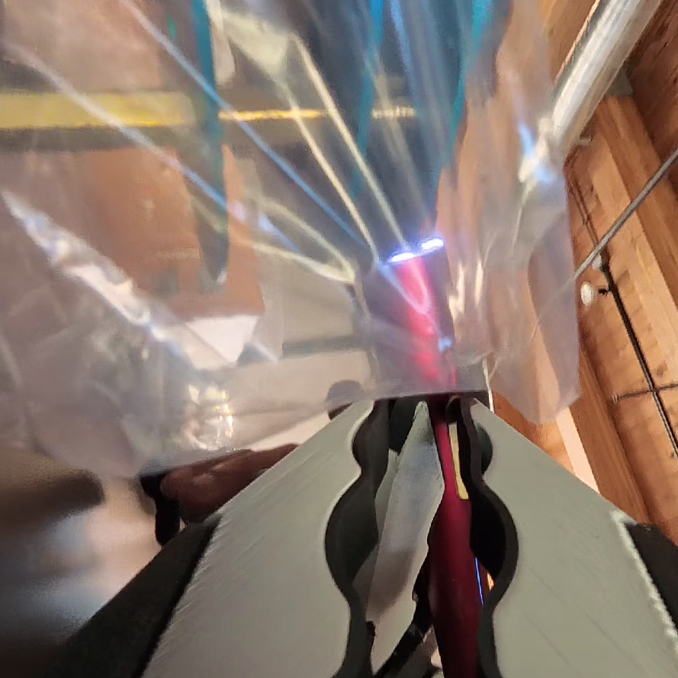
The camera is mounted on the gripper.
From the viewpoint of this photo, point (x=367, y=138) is 9.4 cm away.
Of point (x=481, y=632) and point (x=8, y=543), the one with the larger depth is point (x=8, y=543).
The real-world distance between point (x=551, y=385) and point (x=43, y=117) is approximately 10.0 cm.
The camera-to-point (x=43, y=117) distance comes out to 8.1 cm.
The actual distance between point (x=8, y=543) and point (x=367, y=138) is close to 11.2 cm.
